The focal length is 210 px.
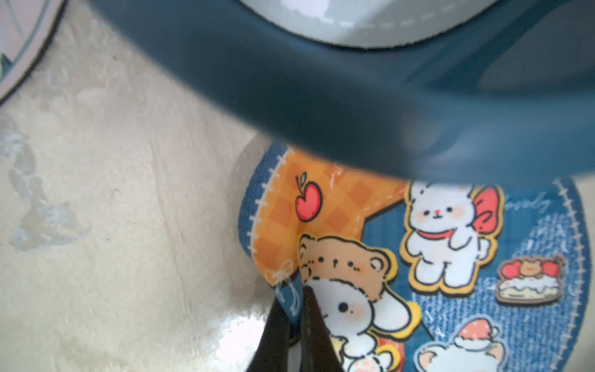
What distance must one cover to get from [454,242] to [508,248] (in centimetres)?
2.4

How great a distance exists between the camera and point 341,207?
94mm

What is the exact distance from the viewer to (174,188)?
0.09m

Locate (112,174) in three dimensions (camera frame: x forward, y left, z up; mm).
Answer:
(87, 75, 4)

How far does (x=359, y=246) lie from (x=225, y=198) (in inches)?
2.48

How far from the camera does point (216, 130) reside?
0.09 metres

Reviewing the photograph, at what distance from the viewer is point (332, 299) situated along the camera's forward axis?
0.313 ft

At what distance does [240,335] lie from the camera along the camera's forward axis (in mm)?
95

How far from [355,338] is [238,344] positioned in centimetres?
5.4

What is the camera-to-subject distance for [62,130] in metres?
0.08

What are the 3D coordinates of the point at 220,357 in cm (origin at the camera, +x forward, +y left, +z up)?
(9.6, 3.4, -7.5)

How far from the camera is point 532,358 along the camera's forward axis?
9.9cm

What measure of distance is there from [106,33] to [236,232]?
8.9cm

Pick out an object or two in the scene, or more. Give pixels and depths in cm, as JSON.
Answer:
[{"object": "blue-rimmed coaster", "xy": [450, 257], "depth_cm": 9.5}]

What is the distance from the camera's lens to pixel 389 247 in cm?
9.5
